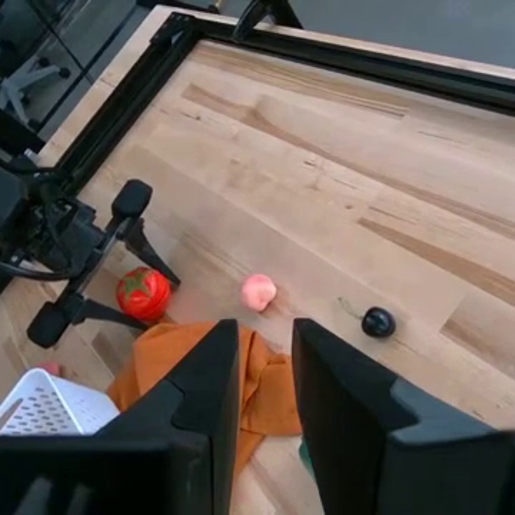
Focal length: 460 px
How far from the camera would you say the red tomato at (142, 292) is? 46.7 centimetres
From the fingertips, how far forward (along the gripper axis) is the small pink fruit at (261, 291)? 28.4 centimetres
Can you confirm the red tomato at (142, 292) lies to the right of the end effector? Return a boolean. false
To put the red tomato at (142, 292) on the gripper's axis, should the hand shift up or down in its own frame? down
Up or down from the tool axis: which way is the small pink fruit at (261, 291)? down
